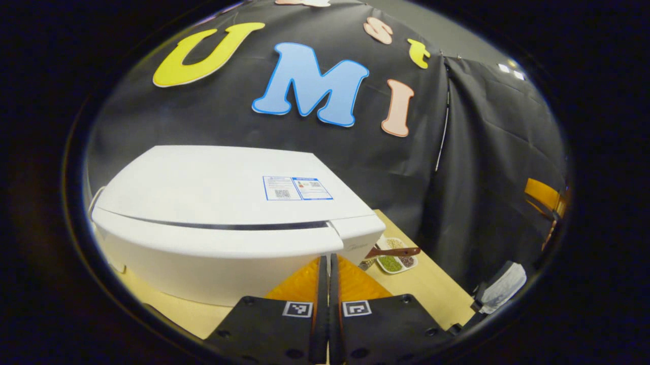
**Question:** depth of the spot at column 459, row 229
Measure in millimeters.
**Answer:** It's about 654 mm away.

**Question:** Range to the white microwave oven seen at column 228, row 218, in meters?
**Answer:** Roughly 0.127 m.

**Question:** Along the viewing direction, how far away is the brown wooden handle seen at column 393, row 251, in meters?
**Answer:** Roughly 0.294 m.

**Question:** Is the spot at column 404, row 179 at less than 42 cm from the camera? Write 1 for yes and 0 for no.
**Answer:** 0

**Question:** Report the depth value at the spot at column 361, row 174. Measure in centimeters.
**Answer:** Close to 63.1 cm.

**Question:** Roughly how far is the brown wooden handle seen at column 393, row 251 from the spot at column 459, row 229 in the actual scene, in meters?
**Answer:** About 0.725 m.

